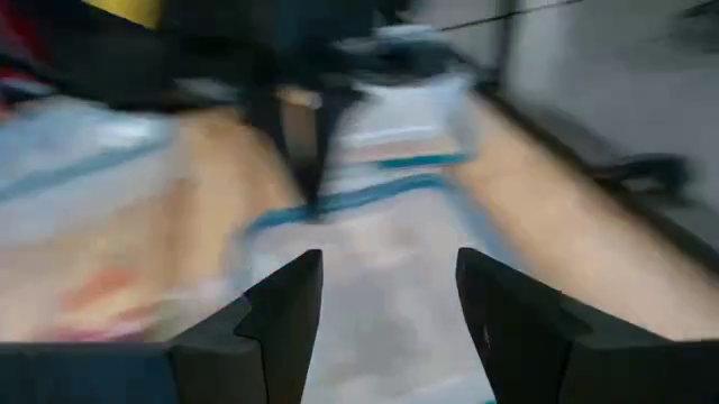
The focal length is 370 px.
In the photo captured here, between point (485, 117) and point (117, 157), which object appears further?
point (485, 117)

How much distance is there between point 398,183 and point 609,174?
0.22m

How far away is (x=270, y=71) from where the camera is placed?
0.603 ft

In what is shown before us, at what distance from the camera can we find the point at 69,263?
0.38 meters

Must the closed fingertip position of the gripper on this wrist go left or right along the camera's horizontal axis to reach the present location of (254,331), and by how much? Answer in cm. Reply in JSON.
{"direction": "left", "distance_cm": 2.8}

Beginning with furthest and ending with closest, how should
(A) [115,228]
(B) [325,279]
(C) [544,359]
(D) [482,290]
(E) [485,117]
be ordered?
(E) [485,117], (A) [115,228], (B) [325,279], (D) [482,290], (C) [544,359]

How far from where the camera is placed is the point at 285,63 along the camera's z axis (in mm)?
183

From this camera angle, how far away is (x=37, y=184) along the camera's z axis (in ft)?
1.23

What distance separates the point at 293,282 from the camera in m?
0.08

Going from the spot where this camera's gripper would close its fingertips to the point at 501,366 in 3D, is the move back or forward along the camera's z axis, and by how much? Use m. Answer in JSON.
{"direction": "back", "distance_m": 0.029}

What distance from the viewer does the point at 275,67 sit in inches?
7.21

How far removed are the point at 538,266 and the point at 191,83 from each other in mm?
300

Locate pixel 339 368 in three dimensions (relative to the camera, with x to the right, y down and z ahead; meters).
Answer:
(-0.014, 0.123, 0.271)

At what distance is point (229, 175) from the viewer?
476mm

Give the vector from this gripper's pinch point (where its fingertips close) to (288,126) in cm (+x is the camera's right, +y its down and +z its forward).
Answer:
(-4.7, -5.9, 8.3)

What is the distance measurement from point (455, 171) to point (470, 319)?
1.165 ft

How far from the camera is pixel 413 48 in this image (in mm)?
206

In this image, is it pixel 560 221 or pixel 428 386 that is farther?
pixel 560 221

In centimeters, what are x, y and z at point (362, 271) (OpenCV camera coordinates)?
(0.4, 6.2, 33.7)

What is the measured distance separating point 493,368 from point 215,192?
426mm

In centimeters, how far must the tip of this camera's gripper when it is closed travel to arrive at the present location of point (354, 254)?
24.7

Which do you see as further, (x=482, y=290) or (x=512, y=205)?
(x=512, y=205)

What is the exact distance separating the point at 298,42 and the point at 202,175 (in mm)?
353

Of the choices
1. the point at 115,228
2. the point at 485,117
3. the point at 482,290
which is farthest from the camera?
the point at 485,117

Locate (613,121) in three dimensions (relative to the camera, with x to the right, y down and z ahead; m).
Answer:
(1.262, -0.405, 1.782)

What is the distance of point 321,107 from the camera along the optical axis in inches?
7.49

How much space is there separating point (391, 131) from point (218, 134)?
0.27 m
